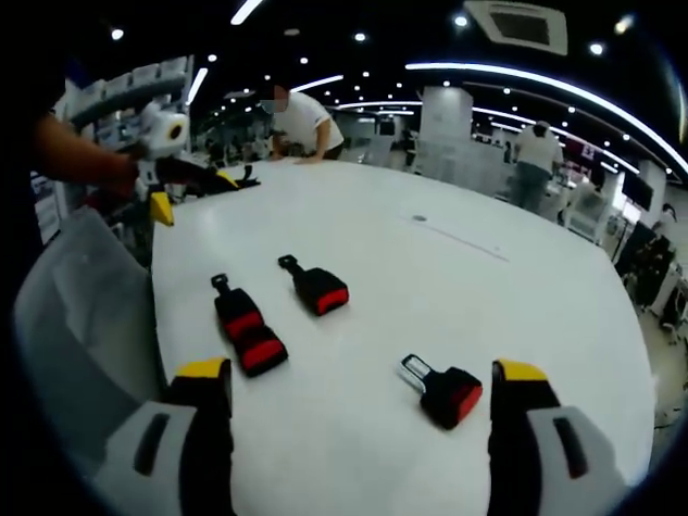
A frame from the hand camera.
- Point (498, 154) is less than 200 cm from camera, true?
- Yes.
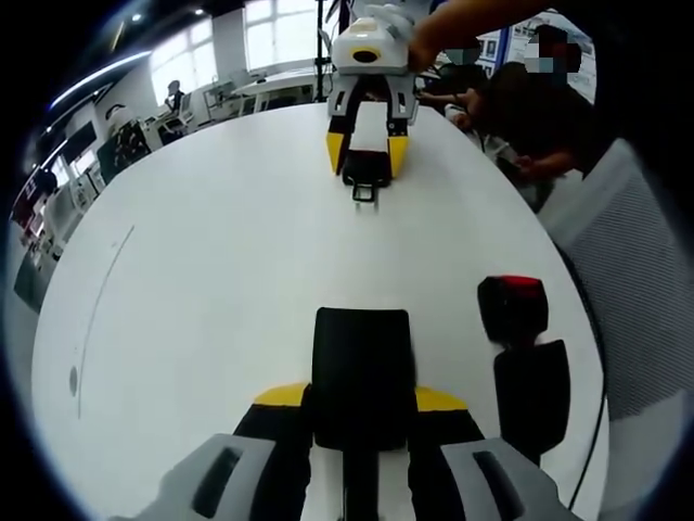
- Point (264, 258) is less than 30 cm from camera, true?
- Yes.
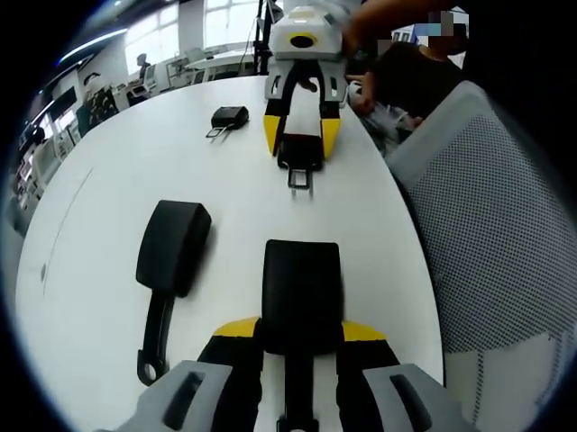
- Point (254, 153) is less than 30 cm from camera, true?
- Yes.
